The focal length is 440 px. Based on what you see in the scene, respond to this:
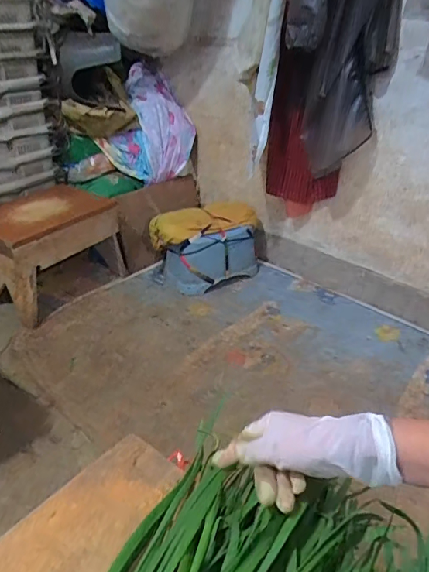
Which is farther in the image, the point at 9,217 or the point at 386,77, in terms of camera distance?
the point at 9,217

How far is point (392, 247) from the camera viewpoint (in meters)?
1.320

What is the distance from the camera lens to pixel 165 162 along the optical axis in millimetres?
1577

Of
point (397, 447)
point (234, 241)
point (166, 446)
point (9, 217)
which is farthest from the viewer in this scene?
point (234, 241)

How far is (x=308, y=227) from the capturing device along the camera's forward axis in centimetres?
147.4

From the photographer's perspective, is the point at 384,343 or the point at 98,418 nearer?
the point at 98,418

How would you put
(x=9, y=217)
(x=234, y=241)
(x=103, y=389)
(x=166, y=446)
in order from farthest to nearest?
(x=234, y=241)
(x=9, y=217)
(x=103, y=389)
(x=166, y=446)

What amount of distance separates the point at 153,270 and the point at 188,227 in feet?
0.890

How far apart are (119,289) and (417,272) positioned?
0.947m

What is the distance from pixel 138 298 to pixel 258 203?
20.70 inches

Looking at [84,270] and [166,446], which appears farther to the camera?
[84,270]

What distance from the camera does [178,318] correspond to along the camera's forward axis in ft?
4.606

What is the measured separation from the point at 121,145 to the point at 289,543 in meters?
1.378

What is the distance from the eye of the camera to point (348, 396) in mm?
1144

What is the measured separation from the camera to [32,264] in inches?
50.02

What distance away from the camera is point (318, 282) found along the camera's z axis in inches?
59.59

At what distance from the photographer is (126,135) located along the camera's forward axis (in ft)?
4.905

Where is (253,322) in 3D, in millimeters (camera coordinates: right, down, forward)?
(121, 113, 1367)

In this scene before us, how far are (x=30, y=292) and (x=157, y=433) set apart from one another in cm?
58.6

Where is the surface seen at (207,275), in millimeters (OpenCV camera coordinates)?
(-22, -34, 1461)

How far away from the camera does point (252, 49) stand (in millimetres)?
1092

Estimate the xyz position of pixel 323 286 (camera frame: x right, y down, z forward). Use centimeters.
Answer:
(37.2, 0.3, 150.4)

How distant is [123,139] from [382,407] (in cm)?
115.6
